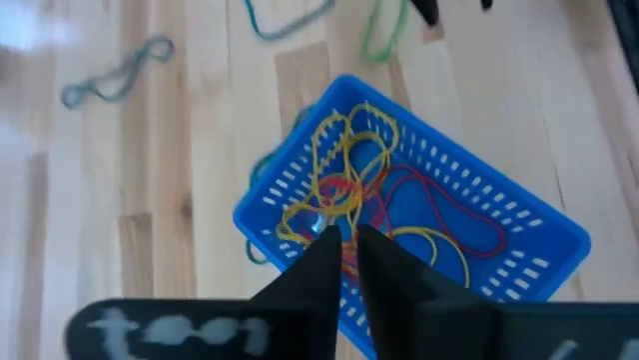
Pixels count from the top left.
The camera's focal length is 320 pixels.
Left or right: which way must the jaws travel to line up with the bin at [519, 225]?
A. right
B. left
A
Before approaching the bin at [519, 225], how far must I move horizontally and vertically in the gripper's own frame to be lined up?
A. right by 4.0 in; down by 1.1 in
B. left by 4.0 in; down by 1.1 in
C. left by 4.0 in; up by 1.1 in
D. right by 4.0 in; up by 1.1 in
A
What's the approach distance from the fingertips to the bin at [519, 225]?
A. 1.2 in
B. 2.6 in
B
